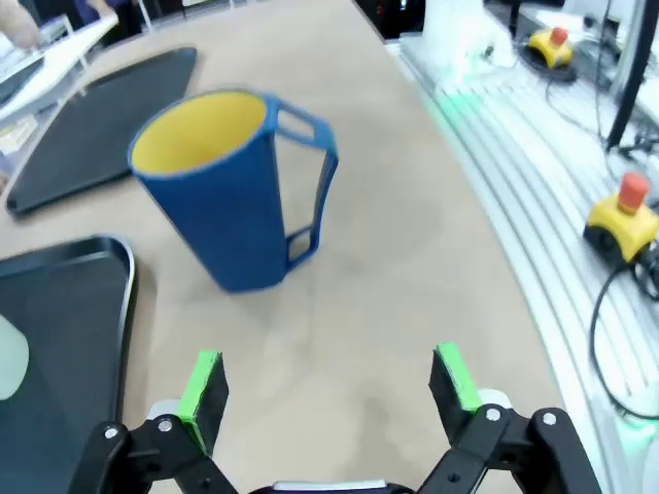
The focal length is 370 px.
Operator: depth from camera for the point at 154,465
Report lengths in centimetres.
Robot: I'd say 8.6 centimetres.
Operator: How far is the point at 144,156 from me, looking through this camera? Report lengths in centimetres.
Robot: About 18.0 centimetres from the camera.
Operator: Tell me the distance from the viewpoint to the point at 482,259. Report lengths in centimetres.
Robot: The point at 482,259 sits about 24.8 centimetres away.
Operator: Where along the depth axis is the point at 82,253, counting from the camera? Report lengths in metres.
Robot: About 0.290 metres.
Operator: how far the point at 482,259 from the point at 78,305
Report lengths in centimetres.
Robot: Straight line: 31.8 centimetres.
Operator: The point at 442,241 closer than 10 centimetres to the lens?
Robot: No
